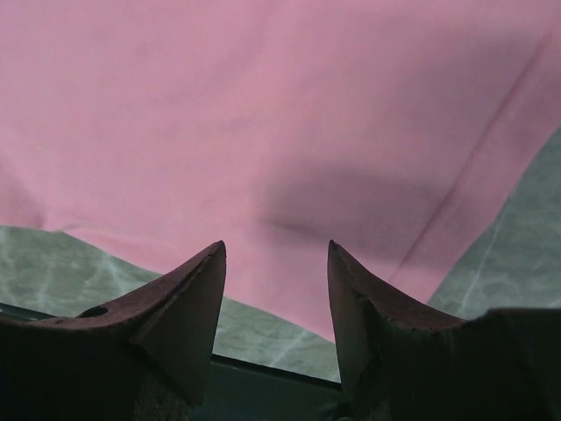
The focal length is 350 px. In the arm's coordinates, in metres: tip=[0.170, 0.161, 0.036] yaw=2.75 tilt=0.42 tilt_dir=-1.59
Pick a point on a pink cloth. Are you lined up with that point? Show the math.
Pink cloth: at (273, 127)
Going straight down, the gripper lands at: (286, 218)
Offset right in the image ~ -0.006 m
Offset up in the image ~ 0.046 m
Image right, in the arm's axes = (cos(yaw), sin(yaw)) = (cos(2.75), sin(2.75)) = (-0.924, 0.382)
Image up, in the arm's axes = (-sin(yaw), cos(yaw)) = (-0.382, -0.924)
Move = offset right * image right + offset up * image up = -0.006 * (-0.924, 0.382) + 0.046 * (-0.382, -0.924) = (-0.012, -0.045) m
Target = tip + move = (0.170, 0.161) + (-0.012, -0.045) = (0.158, 0.116) m
Length of the move = sqrt((-0.012)**2 + (-0.045)**2) = 0.047 m
Lined up (within 0.02 m)? 0.047 >= 0.02, so no
